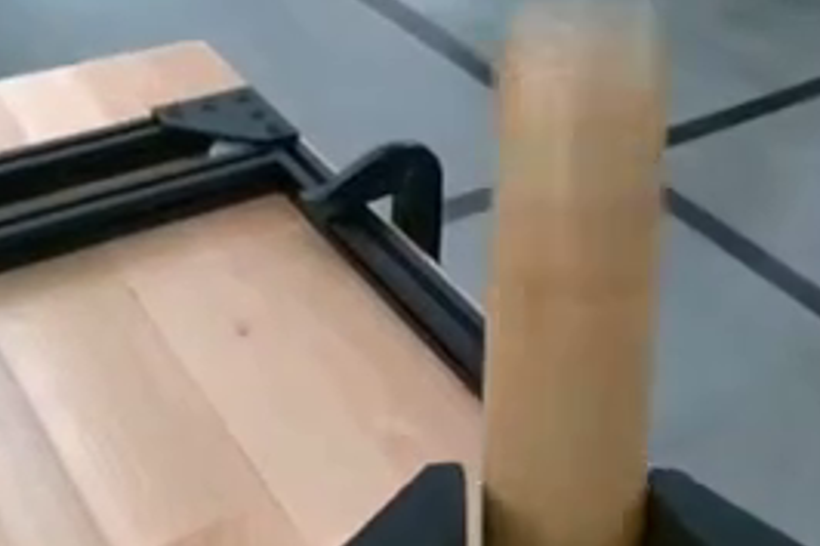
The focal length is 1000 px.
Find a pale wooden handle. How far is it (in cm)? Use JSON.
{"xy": [568, 380], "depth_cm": 9.7}
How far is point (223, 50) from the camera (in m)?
2.48
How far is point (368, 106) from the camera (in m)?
2.34
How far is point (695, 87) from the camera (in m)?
2.54
